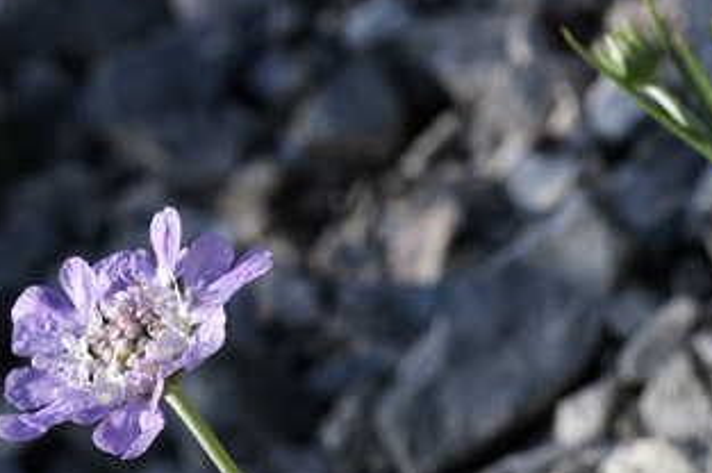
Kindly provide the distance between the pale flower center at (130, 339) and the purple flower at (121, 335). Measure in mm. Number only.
1
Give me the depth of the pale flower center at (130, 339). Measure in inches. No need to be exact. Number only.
13
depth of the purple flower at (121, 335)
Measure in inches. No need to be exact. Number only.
13
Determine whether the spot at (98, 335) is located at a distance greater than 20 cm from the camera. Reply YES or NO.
YES
